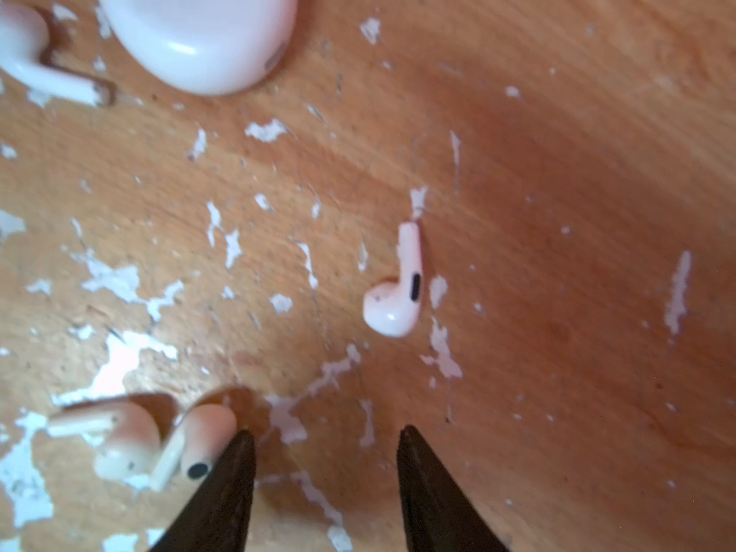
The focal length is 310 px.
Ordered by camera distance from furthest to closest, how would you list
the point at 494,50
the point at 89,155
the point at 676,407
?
1. the point at 676,407
2. the point at 494,50
3. the point at 89,155

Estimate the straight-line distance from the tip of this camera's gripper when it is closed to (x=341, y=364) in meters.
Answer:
0.022

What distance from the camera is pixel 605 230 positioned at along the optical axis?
0.120 metres

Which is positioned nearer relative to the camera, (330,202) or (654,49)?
(330,202)

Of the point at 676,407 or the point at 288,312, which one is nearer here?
the point at 288,312

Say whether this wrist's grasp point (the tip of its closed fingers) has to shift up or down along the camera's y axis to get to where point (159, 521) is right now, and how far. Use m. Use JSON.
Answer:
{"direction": "down", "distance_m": 0.025}

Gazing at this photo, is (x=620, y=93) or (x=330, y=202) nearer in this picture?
(x=330, y=202)

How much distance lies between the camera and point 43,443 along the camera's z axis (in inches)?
3.22

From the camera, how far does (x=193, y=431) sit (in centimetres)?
8.5

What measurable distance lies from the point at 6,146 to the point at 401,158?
11.7 cm

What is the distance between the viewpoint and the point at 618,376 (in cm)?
12.5

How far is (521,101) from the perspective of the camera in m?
0.110

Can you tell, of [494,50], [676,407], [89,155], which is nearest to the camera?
[89,155]

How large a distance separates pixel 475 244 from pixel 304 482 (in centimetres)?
9.3

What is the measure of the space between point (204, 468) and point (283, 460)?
25 millimetres

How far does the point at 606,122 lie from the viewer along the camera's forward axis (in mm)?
117

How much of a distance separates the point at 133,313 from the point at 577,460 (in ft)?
0.518

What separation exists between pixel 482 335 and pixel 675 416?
0.267ft

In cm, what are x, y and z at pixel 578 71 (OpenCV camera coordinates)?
(7.0, -6.5, 11.4)

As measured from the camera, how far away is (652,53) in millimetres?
119

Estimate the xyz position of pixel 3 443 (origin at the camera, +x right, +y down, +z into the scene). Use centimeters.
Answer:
(-10.8, 4.7, 7.9)

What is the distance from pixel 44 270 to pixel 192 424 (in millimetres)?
61

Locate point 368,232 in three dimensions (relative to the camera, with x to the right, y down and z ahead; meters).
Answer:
(-0.001, -0.013, 0.100)

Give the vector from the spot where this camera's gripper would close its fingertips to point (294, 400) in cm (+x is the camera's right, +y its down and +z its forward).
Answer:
(-1.1, -1.0, 0.4)

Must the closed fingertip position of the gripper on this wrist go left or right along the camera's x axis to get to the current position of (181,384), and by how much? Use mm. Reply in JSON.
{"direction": "left", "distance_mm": 44}

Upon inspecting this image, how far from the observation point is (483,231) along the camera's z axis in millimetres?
110

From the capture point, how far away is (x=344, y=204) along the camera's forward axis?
9.8 cm
